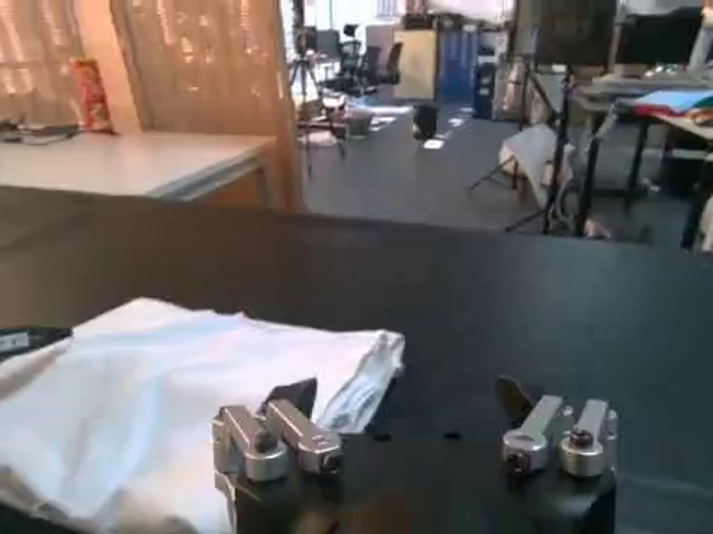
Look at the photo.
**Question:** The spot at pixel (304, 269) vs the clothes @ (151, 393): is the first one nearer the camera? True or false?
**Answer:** False.

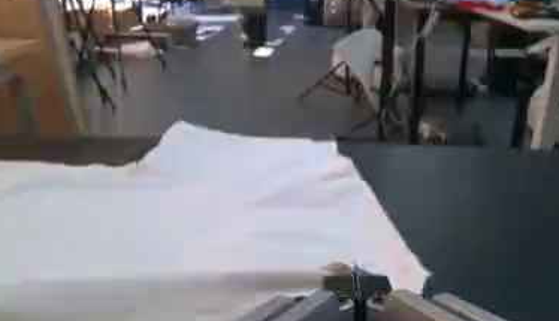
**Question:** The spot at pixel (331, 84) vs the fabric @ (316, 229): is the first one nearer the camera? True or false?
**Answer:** False.

